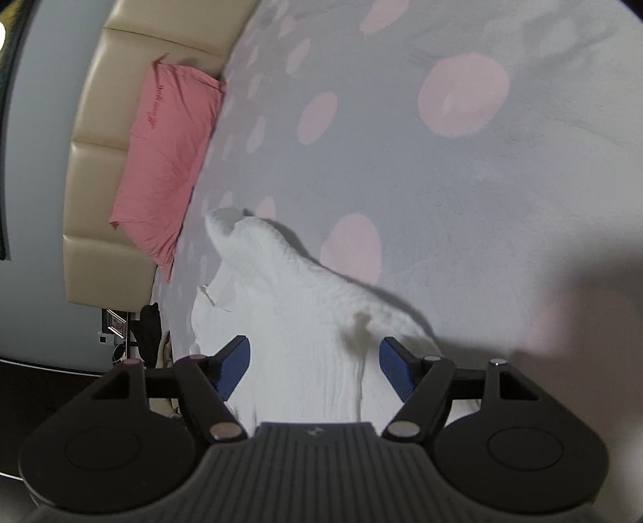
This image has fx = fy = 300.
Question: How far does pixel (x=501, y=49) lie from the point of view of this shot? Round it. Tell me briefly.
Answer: Roughly 12 centimeters.

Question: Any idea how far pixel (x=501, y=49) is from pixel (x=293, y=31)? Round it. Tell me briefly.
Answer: 42 centimeters

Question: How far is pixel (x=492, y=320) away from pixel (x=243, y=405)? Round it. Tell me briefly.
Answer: roughly 30 centimeters

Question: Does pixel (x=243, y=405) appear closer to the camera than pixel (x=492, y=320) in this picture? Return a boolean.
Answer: false

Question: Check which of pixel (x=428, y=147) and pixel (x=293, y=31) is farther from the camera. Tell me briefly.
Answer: That's pixel (x=293, y=31).

